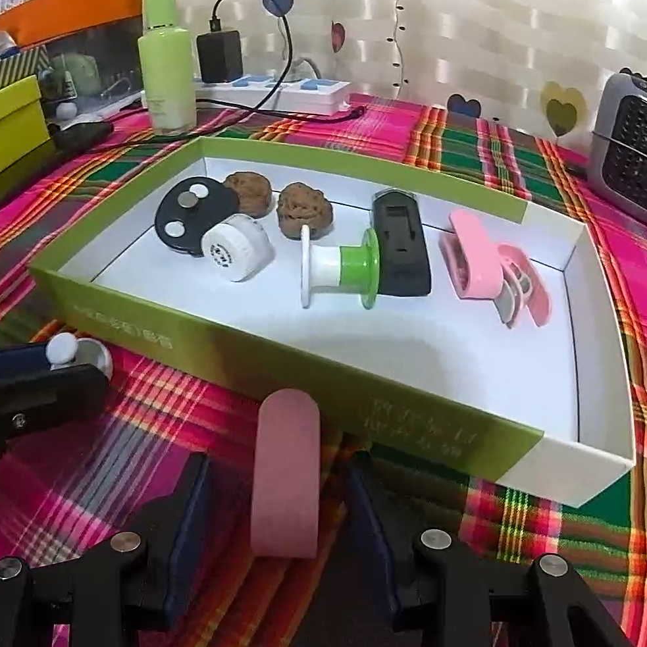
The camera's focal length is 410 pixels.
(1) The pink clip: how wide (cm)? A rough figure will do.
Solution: 2 centimetres
